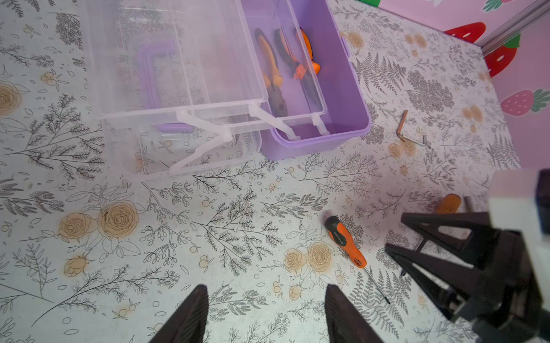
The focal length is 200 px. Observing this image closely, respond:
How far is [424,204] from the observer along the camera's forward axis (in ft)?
1.260

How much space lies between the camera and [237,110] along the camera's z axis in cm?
17.8

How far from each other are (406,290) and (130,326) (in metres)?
0.387

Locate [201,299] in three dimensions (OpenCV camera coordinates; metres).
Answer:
(-0.031, 0.051, 0.080)

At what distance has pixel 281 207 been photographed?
0.950 ft

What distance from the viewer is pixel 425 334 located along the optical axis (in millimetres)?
309

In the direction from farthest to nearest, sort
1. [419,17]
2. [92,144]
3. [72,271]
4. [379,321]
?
1. [419,17]
2. [379,321]
3. [92,144]
4. [72,271]

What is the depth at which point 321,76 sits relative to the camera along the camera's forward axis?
1.153 ft

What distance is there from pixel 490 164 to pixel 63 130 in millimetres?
802

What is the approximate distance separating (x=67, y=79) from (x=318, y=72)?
35.6 cm

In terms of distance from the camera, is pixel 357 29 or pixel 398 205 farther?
pixel 357 29

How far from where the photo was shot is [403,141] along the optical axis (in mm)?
412

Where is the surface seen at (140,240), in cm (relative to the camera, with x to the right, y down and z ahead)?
(-15.7, 7.5, 22.2)

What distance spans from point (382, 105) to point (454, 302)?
1.123ft

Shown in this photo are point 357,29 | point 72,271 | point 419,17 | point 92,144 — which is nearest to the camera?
point 72,271

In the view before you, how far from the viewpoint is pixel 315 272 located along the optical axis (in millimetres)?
279

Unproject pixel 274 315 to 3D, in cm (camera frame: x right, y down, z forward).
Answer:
(-0.1, 17.3, 24.6)

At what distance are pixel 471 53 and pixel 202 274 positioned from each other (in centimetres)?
85.6

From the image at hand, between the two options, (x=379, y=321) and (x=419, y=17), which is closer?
(x=379, y=321)

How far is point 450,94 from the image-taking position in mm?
514

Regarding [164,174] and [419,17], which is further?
[419,17]

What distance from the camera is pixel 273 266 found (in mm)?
262

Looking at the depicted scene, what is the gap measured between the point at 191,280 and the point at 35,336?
5.64 inches
